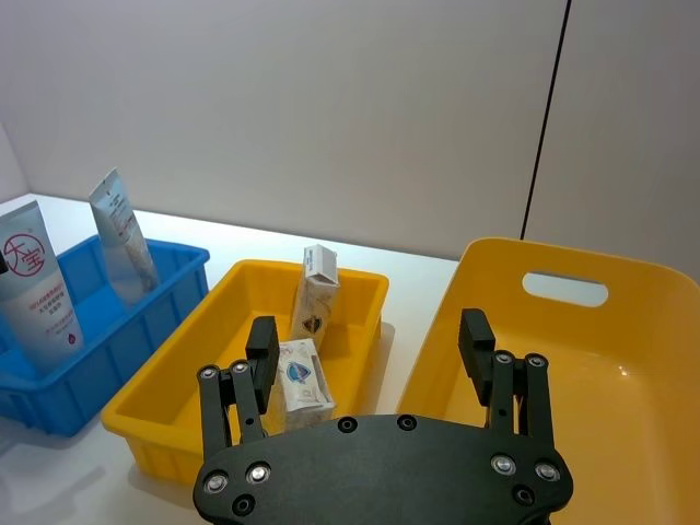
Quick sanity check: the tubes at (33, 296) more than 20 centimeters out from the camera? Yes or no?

yes

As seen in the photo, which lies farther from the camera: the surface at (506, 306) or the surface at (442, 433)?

the surface at (506, 306)

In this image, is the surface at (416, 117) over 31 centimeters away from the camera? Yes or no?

yes

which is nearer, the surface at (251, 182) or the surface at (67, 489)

the surface at (67, 489)

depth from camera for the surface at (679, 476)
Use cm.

32.7 centimeters

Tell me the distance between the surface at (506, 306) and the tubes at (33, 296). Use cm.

46.1 centimeters

